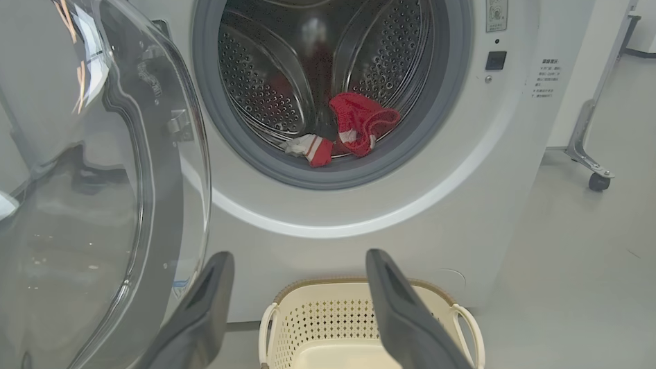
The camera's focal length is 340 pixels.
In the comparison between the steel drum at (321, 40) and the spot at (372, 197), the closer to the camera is the spot at (372, 197).
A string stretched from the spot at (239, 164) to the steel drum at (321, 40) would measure 36.2 cm.
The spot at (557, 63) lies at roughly 39.7 cm from the camera.
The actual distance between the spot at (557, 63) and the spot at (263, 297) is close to 49.3 cm.
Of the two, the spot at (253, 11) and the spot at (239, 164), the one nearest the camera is the spot at (239, 164).
